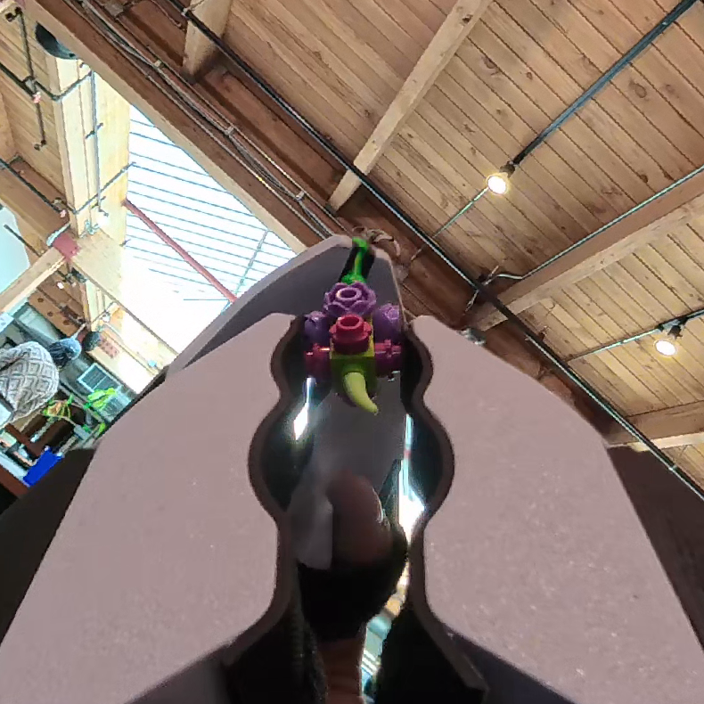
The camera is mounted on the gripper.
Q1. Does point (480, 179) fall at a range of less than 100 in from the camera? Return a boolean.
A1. false

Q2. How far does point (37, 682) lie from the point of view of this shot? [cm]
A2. 7 cm

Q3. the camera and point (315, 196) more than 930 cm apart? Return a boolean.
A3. false

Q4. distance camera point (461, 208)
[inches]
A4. 169 in

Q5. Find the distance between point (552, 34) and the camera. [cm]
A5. 312 cm

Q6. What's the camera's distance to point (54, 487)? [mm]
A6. 87 mm

